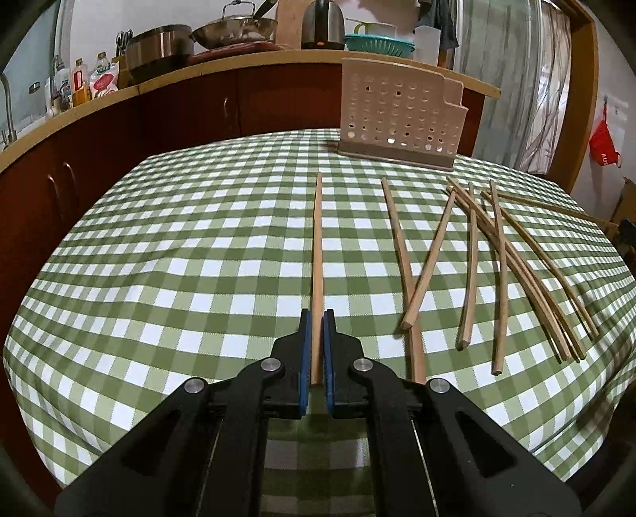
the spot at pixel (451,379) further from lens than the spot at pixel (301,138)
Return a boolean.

False

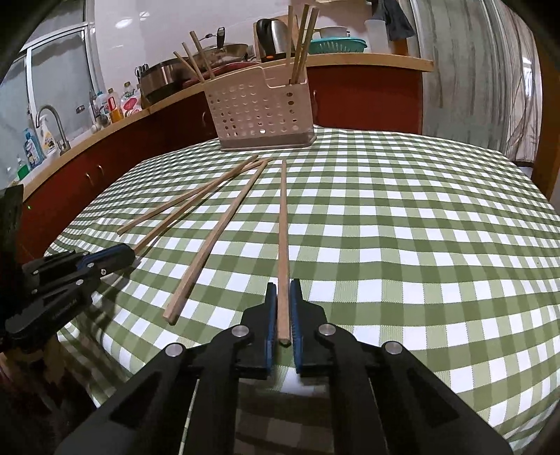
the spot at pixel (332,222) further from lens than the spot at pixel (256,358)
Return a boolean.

True

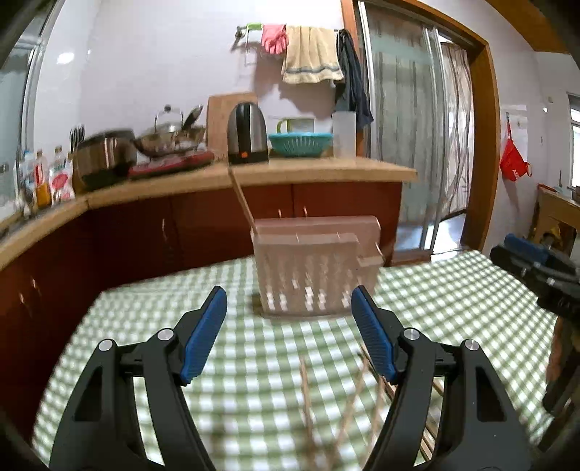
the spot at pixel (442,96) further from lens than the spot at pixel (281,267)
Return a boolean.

True

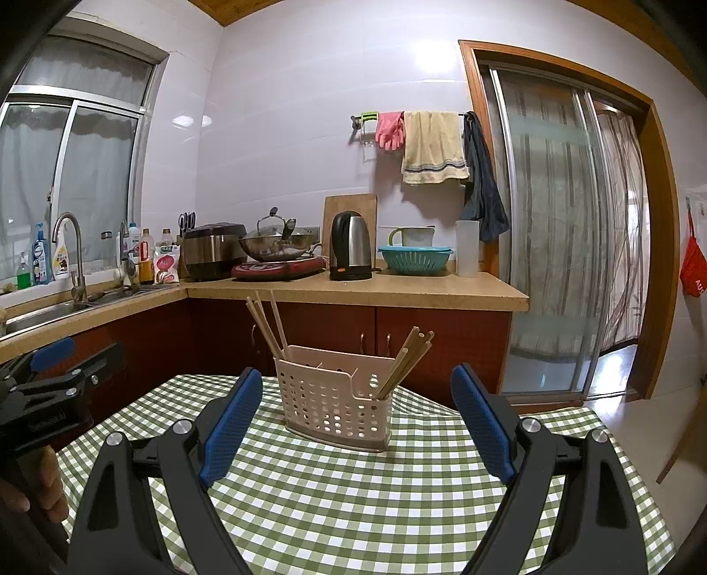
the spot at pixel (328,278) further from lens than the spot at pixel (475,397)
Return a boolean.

True

